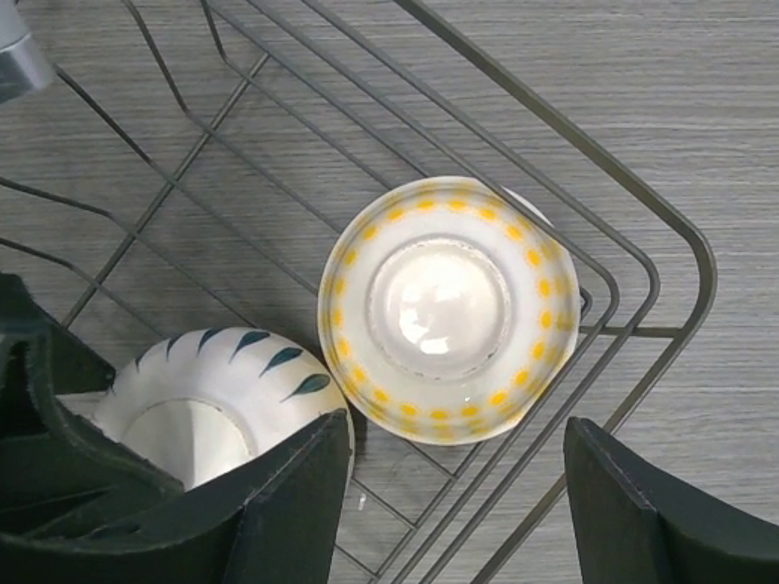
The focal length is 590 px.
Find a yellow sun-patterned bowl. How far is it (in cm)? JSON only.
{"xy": [451, 299], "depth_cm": 22.1}
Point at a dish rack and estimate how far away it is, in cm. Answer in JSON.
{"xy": [293, 59], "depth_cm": 29.3}
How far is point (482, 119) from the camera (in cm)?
29.4
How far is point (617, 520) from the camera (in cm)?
9.8
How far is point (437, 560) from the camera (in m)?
0.281
